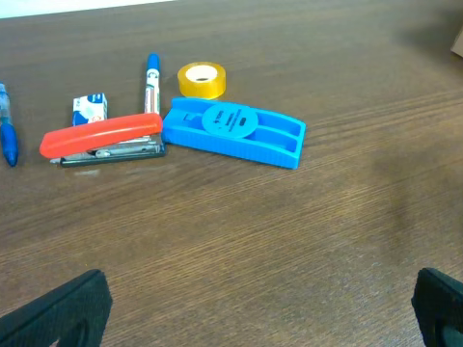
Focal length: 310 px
Prompt: If the blue pen at column 5, row 125 is struck on the side facing toward the yellow tape roll at column 202, row 79, which way does it get knocked from the camera's view, right or left?
A. left
B. right
Response: A.

Prompt: In standard image coordinates, where y grows downward, which of the yellow tape roll at column 202, row 79 or the red stapler at column 101, row 138 has the smaller y value?
A. the yellow tape roll
B. the red stapler
Response: A.

Prompt: If the yellow tape roll at column 202, row 79 and the blue pen at column 5, row 125 swapped places, which way would the blue pen at column 5, row 125 have to move across the image, left or right?
A. right
B. left
Response: A.

